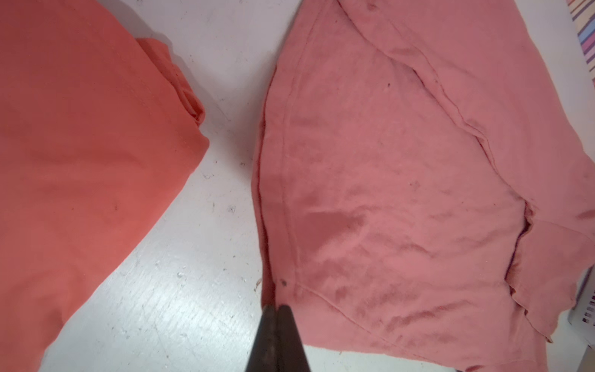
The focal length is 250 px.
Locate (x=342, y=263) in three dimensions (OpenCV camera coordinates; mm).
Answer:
(39, 65, 234)

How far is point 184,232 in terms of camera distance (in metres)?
0.17

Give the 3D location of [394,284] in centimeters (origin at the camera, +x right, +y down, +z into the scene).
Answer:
(9.8, 9.4, 27.4)

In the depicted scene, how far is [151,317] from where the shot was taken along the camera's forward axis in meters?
0.17

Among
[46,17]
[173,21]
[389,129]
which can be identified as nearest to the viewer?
[46,17]

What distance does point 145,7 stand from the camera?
0.455 ft

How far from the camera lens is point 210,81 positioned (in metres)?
0.16

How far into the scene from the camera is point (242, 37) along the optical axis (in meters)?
0.17

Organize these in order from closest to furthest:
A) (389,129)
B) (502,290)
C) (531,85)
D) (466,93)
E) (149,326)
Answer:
(149,326), (389,129), (466,93), (531,85), (502,290)

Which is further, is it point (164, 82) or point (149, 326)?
point (149, 326)

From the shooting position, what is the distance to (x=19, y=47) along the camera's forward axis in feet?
0.35

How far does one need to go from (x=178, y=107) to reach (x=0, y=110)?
78 mm

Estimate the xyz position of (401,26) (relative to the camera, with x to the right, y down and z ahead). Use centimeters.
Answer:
(8.8, -12.8, 22.3)

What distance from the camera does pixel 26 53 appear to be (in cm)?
10.7

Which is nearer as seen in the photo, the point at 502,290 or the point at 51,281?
the point at 51,281

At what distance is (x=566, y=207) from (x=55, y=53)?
0.62 meters

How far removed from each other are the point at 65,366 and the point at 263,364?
170mm

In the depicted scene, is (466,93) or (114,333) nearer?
(114,333)

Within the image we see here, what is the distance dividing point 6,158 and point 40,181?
16 mm

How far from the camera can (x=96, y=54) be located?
0.387ft

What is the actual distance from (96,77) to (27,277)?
0.10 metres

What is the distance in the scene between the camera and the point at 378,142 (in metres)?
0.24
